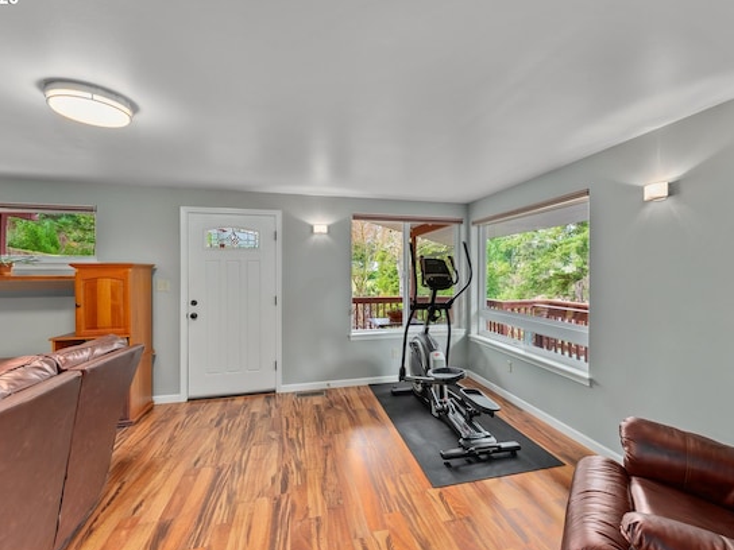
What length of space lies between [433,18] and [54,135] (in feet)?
8.44

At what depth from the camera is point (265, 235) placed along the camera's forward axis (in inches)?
164

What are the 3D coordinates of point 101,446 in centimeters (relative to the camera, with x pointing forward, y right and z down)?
(219, -149, 98)

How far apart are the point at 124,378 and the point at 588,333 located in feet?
10.4

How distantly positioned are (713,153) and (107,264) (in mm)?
4481

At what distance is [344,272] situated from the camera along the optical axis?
4379 millimetres

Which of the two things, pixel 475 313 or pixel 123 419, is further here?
pixel 475 313

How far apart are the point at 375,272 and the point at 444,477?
8.61 feet

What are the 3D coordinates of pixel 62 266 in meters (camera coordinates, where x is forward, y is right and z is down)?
(3.80, -2.96, -0.09)

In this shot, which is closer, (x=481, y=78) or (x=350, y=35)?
(x=350, y=35)

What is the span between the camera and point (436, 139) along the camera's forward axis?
247 centimetres

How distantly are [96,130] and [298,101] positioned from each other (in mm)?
1413

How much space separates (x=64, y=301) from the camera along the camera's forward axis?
3772 mm

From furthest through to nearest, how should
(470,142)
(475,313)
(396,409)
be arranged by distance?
(475,313) > (396,409) > (470,142)

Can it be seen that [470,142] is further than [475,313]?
No

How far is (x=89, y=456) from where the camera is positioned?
205 cm

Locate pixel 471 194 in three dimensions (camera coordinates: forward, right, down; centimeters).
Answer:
(417, 121, -92)

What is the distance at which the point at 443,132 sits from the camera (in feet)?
7.69

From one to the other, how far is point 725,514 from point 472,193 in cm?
331

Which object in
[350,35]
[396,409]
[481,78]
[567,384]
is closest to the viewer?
[350,35]

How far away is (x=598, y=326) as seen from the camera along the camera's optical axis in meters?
2.68

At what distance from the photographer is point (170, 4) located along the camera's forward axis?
1261mm

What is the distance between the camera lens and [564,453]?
8.77ft
